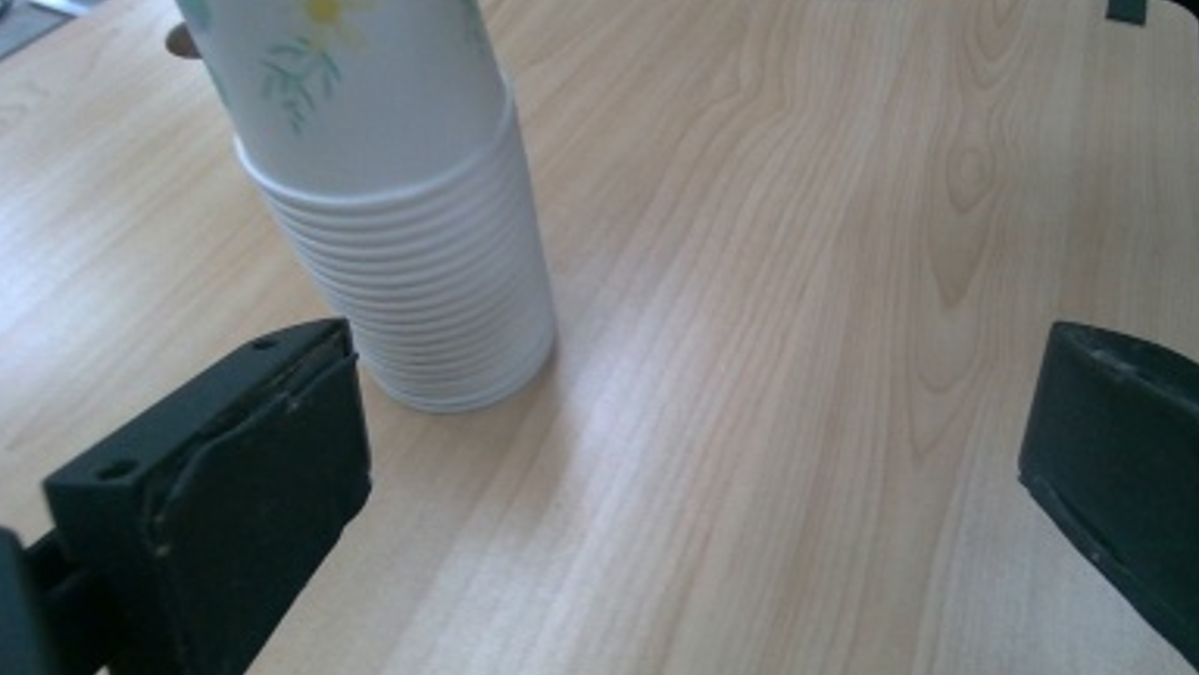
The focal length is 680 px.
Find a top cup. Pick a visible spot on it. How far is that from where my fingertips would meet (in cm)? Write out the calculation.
Where the fingertips would meet: at (710, 398), depth ≈ 11.4 cm
Top cup: at (351, 64), depth ≈ 13.9 cm
Forward = object depth − fingertip depth = 13.9 − 11.4 = 2.5 cm
Right of the fingertips ≈ -7.2 cm
Down from the fingertips ≈ -6.7 cm
Distance = √(forward² + right² + down²) = √(2.5² + (-7.2)² + (-6.7)²) = 10.1 cm
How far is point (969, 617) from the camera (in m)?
0.201
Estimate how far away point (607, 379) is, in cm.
24.8
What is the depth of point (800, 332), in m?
0.260
